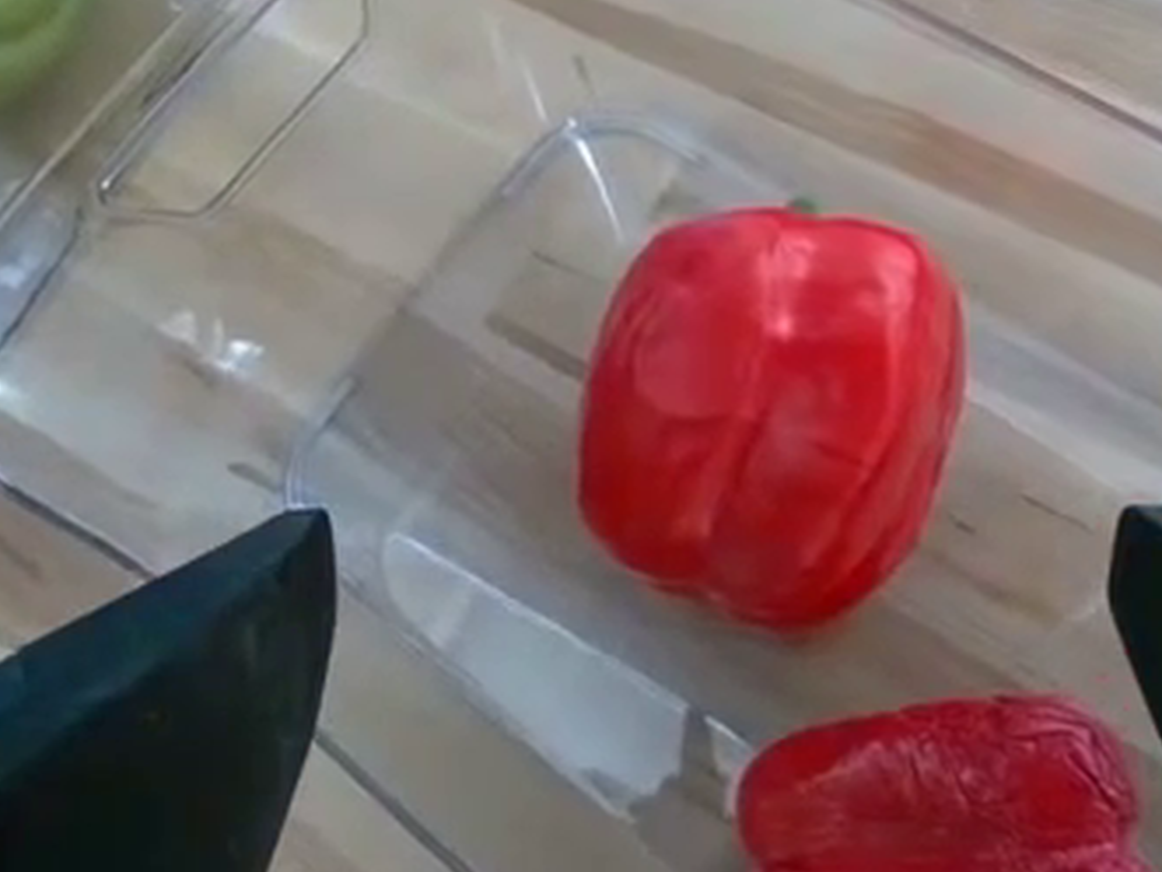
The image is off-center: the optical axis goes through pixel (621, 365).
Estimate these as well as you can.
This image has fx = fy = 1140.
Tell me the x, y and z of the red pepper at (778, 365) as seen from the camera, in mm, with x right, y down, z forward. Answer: (25, 0, 208)
